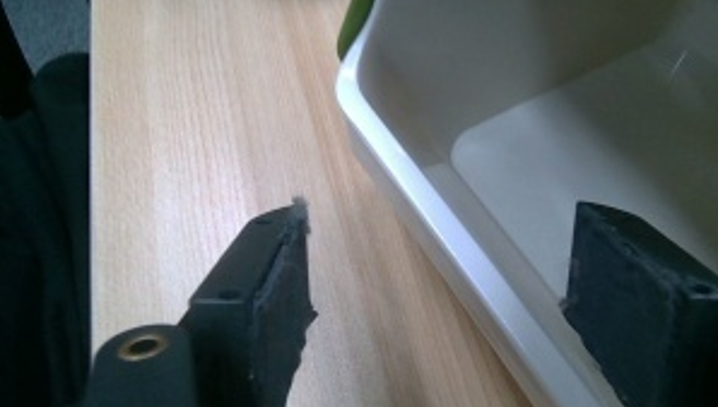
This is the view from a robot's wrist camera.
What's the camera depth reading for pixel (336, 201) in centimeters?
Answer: Looks like 19.7 centimetres.
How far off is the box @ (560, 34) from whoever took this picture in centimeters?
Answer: Roughly 18.5 centimetres.
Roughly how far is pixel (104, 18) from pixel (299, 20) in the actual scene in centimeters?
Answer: Roughly 9.1 centimetres in a straight line.
